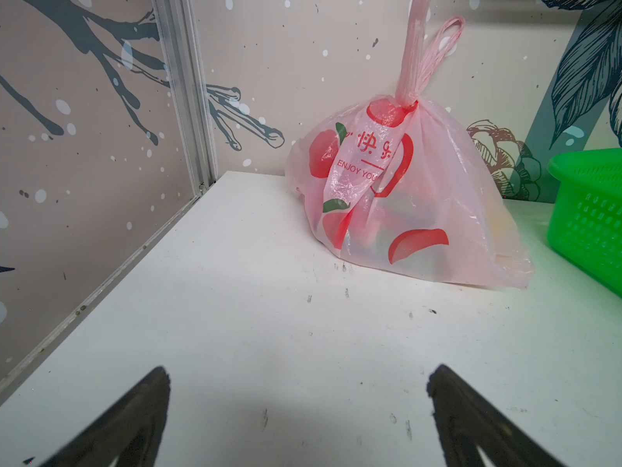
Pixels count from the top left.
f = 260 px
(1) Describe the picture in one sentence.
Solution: A tied pink plastic bag with red fruit prints sits on a white surface beside a green basket, with patterned walls behind and two dark gripper fingers in the foreground.
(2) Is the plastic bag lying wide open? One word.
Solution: No
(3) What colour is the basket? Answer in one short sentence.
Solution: The basket is bright green.
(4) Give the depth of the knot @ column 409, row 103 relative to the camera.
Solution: It's roughly 260 mm from the lens.
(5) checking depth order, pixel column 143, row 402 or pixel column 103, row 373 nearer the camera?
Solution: Pixel column 143, row 402, I think.
